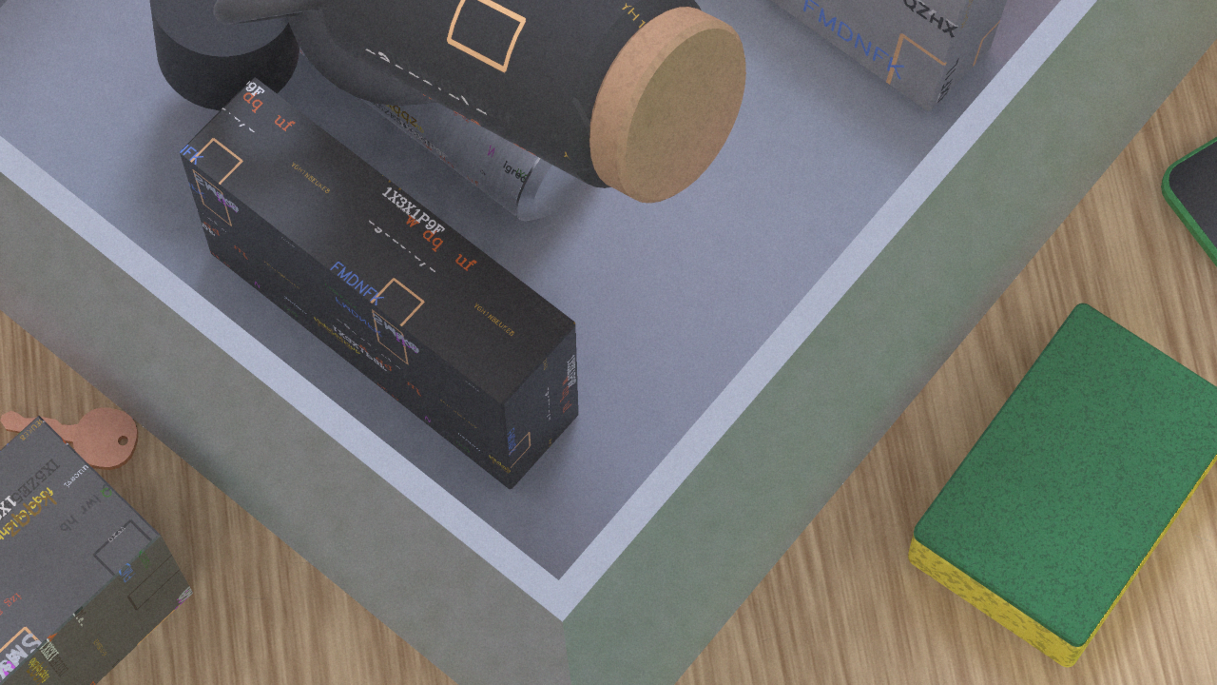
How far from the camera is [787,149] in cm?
112.8

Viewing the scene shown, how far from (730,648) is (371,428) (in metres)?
0.161

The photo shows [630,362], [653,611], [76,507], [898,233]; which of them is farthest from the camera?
[630,362]

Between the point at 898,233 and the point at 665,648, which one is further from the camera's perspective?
the point at 665,648

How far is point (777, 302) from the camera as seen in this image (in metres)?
1.104

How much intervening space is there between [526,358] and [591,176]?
12.0 centimetres

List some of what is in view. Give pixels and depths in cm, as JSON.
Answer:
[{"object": "jar", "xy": [568, 78], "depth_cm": 87.9}, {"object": "key", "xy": [90, 435], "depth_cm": 109.0}]

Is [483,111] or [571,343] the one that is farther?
[571,343]

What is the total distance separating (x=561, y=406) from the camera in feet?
3.480

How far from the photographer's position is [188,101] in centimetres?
114.3

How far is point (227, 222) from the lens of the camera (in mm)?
1063

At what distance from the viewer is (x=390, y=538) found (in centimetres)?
91.9

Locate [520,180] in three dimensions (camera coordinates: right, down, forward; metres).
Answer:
(-0.033, -0.061, 1.078)

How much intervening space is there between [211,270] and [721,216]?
0.201m

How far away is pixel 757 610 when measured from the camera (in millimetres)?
1062

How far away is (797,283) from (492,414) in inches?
6.10

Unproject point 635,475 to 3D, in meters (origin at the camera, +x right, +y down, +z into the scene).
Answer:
(0.010, 0.050, 1.079)

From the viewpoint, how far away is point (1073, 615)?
3.353ft
